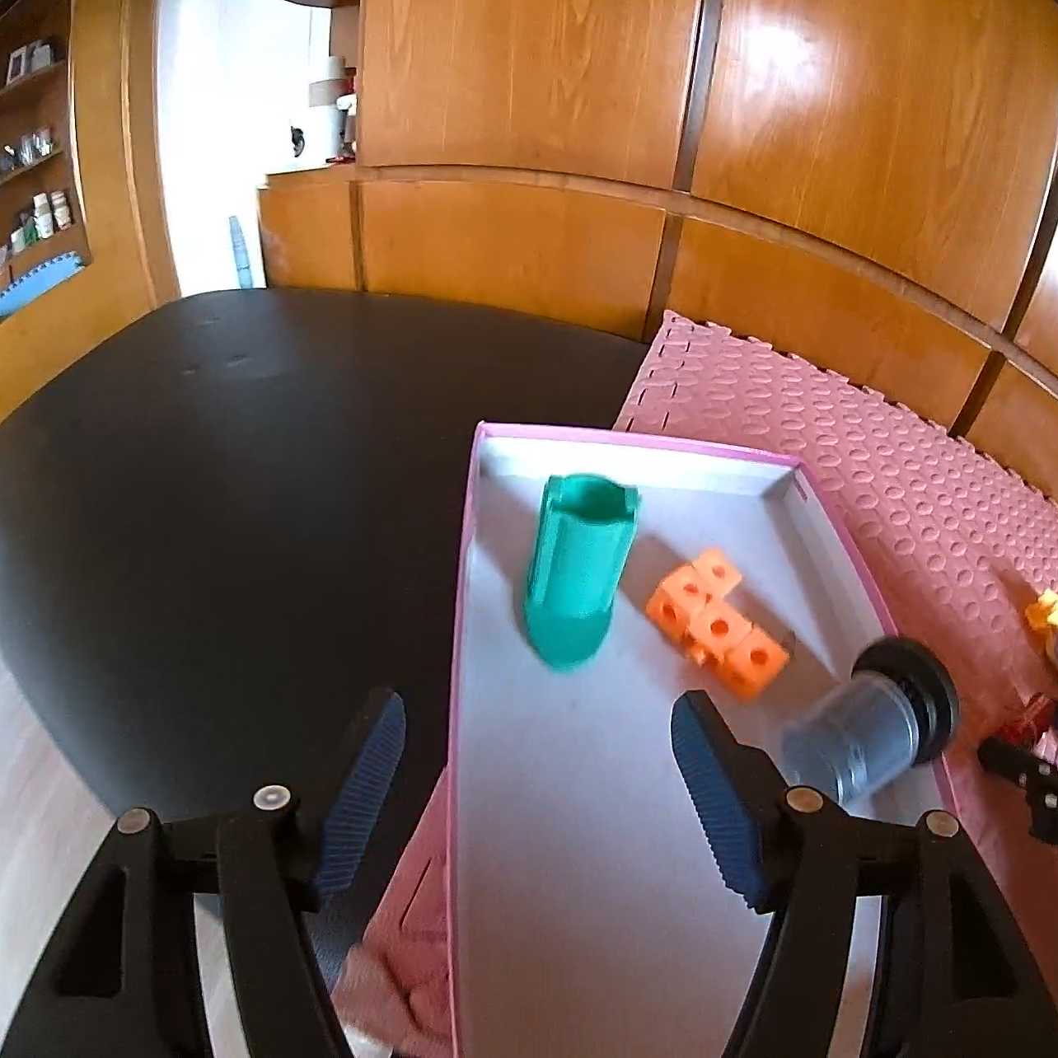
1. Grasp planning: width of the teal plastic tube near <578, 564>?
~34 millimeters
